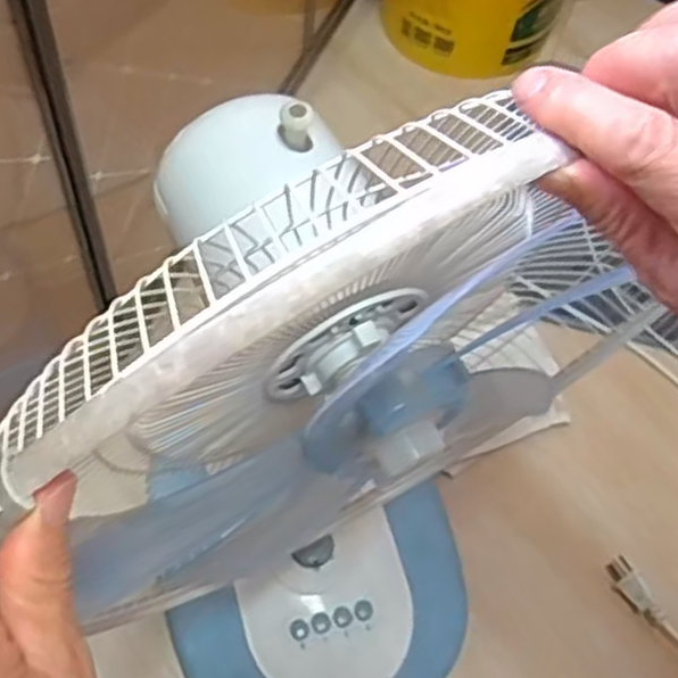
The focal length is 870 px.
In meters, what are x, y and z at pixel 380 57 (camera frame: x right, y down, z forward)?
(0.055, -0.382, 1.133)

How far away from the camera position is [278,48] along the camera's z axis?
0.936 m

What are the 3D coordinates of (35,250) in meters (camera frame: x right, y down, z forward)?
(-0.315, -0.094, 0.875)

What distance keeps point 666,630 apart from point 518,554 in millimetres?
132

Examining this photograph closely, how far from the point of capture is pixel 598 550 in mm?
816

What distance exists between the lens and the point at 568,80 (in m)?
0.244

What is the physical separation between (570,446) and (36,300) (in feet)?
1.821

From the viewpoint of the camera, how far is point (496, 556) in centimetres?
79.7

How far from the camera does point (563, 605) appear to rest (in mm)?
791

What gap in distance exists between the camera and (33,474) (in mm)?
256

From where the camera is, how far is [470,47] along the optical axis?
1044mm

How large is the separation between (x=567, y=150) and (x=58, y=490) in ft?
0.592

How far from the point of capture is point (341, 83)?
1050mm

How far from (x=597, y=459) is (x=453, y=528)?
6.29 inches

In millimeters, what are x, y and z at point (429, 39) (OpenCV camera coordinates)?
(112, -378, 1056)

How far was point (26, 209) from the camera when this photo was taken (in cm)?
84.6
